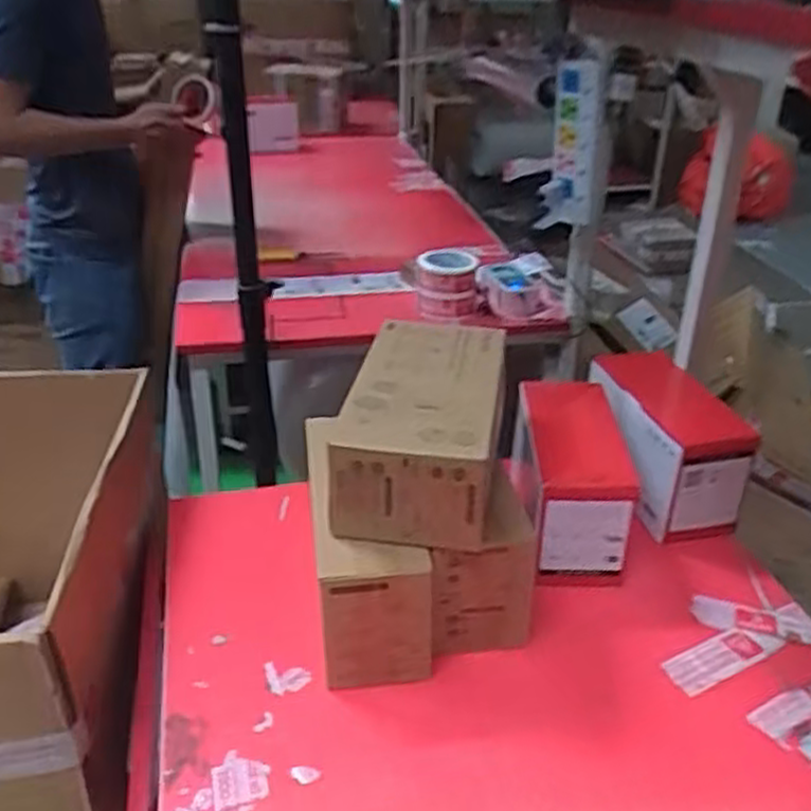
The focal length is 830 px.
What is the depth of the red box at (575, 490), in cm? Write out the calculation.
Opposite edges: (576, 381), (576, 576)
Actual size ~ 24.3 cm
Apparent size = 576 - 381 = 195 px
Distance = focal length * actual size / apparent size = 830 * 24.3 / 195 = 103.4 cm
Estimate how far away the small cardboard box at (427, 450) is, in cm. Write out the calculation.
Opposite edges: (417, 322), (417, 546)
Actual size ~ 24.1 cm
Apparent size = 546 - 322 = 224 px
Distance = focal length * actual size / apparent size = 830 * 24.1 / 224 = 89.3 cm
